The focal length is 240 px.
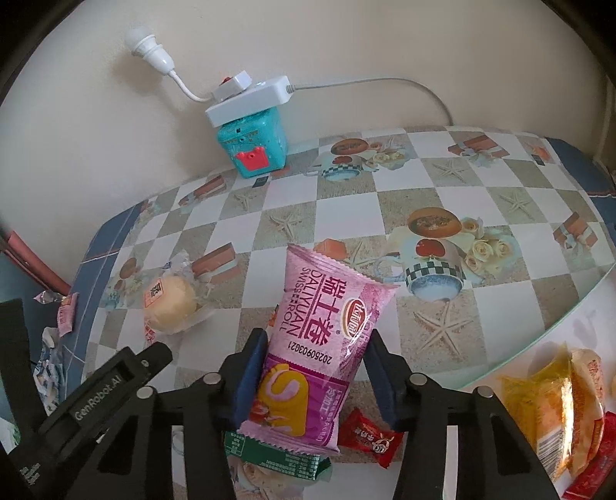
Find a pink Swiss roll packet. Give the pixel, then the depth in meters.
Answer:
(322, 346), 0.099 meters

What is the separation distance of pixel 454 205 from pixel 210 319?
265mm

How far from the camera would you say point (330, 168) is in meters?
0.282

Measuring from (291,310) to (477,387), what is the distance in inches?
3.41

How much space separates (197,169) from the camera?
37.7 cm

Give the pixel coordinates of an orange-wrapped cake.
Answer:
(554, 415)

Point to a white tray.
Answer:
(539,346)

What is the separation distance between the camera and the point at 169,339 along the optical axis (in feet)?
0.683

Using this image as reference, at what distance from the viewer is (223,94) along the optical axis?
0.221 meters

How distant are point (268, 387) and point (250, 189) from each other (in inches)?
10.89

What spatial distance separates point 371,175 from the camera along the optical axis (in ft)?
0.837

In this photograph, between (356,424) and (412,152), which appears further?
(412,152)

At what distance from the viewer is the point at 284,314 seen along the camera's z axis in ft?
0.353

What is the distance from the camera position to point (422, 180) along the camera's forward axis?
0.230 m

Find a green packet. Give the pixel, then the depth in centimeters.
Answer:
[277, 458], 11.0 centimeters

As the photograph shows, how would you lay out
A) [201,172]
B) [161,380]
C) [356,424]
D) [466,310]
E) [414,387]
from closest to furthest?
[414,387]
[356,424]
[466,310]
[161,380]
[201,172]

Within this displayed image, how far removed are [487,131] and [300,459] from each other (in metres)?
0.455

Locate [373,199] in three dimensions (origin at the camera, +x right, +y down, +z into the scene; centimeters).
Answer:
(6.4, -7.5, 23.3)

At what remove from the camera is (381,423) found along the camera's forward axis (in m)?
0.129

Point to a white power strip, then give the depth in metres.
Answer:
[250,102], 0.229 metres

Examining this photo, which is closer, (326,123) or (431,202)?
(431,202)

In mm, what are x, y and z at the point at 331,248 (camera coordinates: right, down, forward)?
(18, -21, 213)

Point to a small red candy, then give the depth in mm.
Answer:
(372, 437), 114 mm
